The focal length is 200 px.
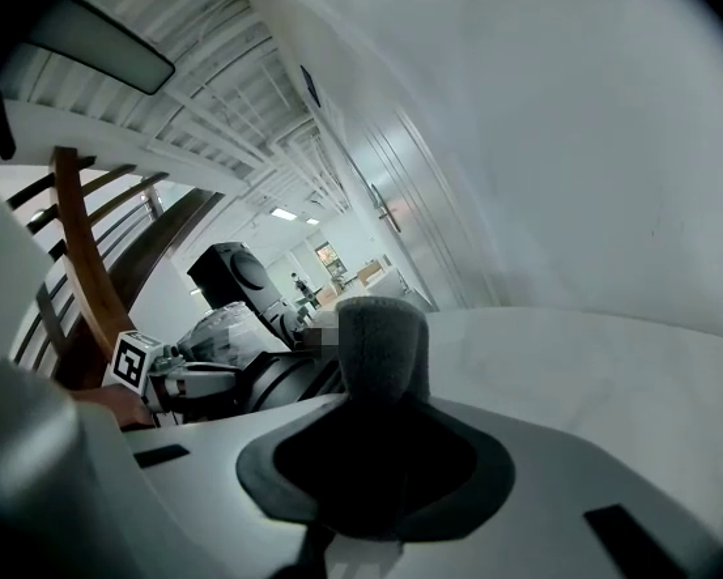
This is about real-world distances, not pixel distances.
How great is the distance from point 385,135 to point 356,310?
629 mm

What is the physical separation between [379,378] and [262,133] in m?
2.60

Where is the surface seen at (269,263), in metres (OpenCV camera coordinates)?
(-2.117, -0.608, 4.361)

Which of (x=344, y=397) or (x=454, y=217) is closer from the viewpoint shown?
(x=344, y=397)

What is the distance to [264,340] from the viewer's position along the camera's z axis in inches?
54.26

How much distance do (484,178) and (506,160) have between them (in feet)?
0.21

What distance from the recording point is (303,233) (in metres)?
4.35

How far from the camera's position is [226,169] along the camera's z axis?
2.04 metres

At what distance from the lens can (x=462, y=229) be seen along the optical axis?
0.43 m

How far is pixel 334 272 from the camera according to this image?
4.65 meters

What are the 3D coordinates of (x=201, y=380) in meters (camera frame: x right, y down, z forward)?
(-0.220, 0.123, 0.216)

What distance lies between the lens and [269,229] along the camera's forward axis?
398.7 centimetres

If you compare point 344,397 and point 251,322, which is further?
point 251,322

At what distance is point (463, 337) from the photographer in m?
0.19

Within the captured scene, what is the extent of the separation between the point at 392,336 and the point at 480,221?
0.36 meters

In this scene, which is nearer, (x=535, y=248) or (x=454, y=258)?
(x=535, y=248)

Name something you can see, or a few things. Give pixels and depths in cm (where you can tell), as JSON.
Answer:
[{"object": "box", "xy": [281, 377]}, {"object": "cloth", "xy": [382, 333], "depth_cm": 8.9}]

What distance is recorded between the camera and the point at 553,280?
0.684ft
